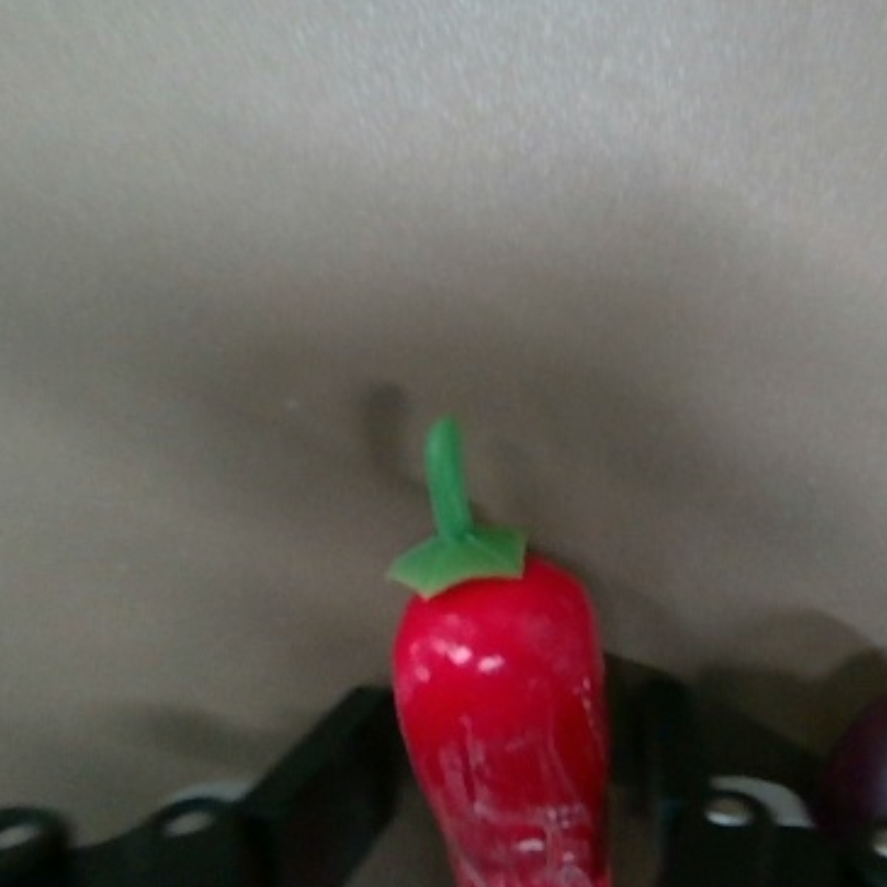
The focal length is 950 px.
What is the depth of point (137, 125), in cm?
12.9
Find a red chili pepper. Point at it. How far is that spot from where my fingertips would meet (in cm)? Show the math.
Where the fingertips would meet: pixel (512, 731), depth ≈ 16.4 cm
Red chili pepper: pixel (504, 744), depth ≈ 12.5 cm
Ahead = object depth - fingertip depth = 12.5 - 16.4 = -3.9 cm
Right of the fingertips ≈ 0.1 cm
Down from the fingertips ≈ -1.3 cm
Total distance = √(ahead² + right² + down²) = √((-3.9)² + 0.1² + (-1.3)²) = 4.1 cm
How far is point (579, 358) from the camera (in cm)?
14.0
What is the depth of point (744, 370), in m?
0.142
